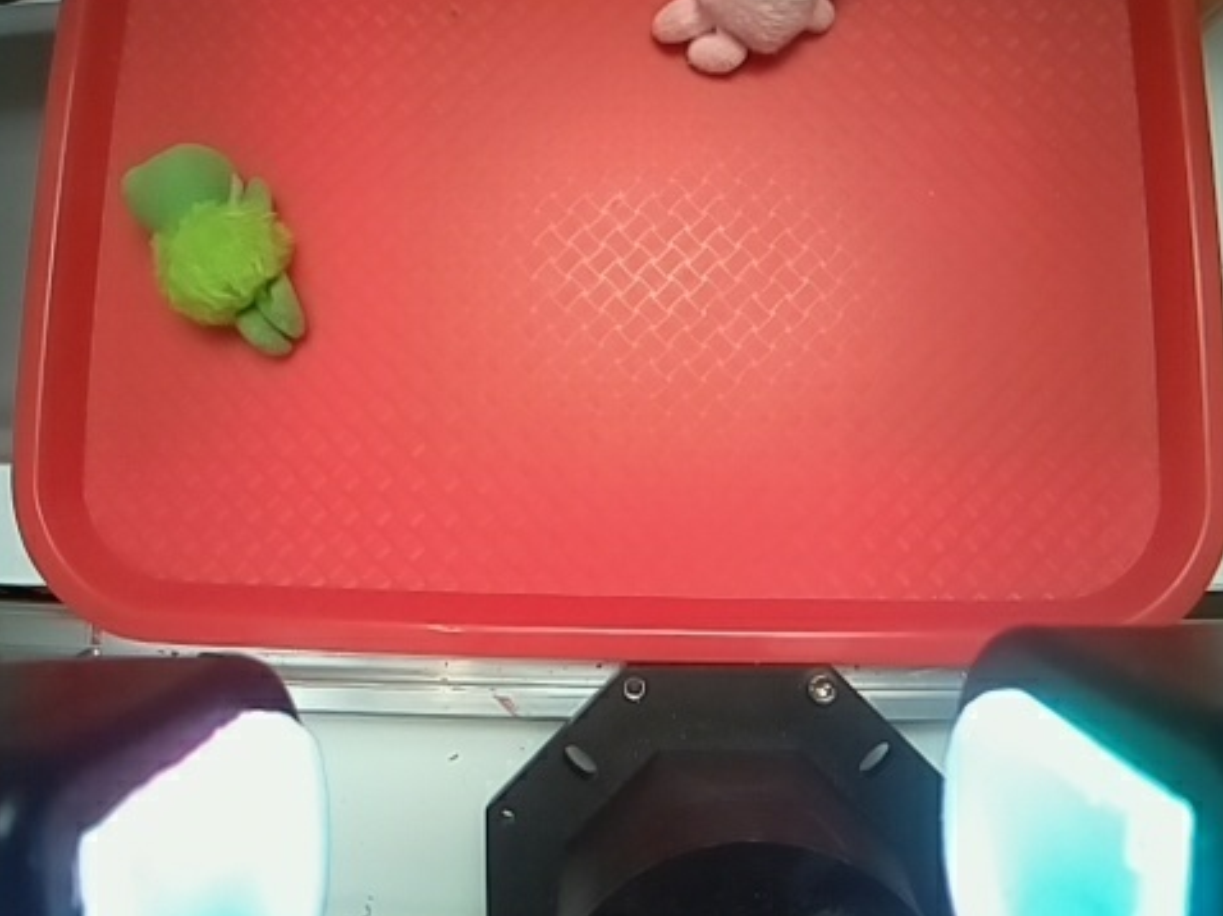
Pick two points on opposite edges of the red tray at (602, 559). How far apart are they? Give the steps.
True size ≈ 43.1 cm
Opposite edges: (34, 232), (1216, 232)
Size in pixels = 1216 - 34 = 1182 px
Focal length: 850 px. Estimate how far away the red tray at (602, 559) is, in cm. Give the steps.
Distance from the camera = focal length × true size / size in pixels = 850 × 43.1 / 1182 = 31.0 cm
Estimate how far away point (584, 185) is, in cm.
31.0
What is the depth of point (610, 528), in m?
0.298
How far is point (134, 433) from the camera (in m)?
0.307
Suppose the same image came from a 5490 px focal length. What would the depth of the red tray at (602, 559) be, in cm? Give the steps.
Distance from the camera = focal length × true size / size in pixels = 5490 × 43.1 / 1182 = 200.2 cm
